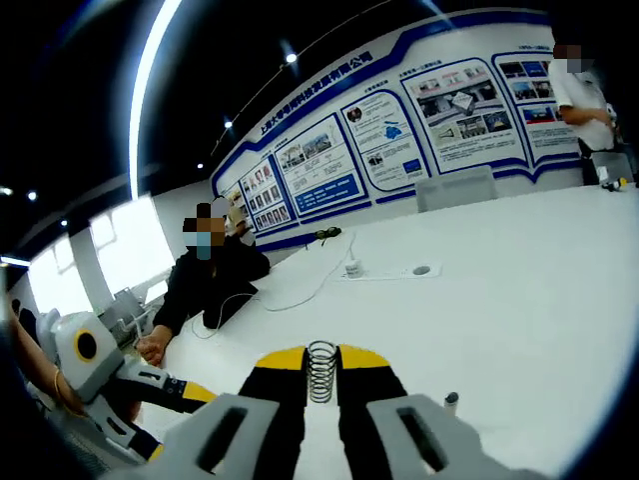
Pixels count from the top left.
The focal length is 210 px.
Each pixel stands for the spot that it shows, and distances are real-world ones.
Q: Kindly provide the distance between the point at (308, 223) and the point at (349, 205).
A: The point at (308, 223) and the point at (349, 205) are 2.6 ft apart.
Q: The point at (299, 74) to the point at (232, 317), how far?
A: Straight-line distance, the point at (299, 74) to the point at (232, 317): 9.2 ft.
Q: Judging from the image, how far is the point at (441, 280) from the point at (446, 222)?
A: As the crow flies, the point at (441, 280) to the point at (446, 222) is 1.3 ft.
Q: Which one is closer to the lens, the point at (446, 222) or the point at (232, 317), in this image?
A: Checking the point at (446, 222) against the point at (232, 317), the one with less depth is the point at (232, 317).
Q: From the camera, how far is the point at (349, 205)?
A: The depth of the point at (349, 205) is 8.2 ft.
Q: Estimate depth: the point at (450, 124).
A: From where the picture was taken, the point at (450, 124) is about 4.7 ft away.
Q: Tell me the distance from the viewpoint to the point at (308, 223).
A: From the viewpoint of this photo, the point at (308, 223) is 10.0 ft away.
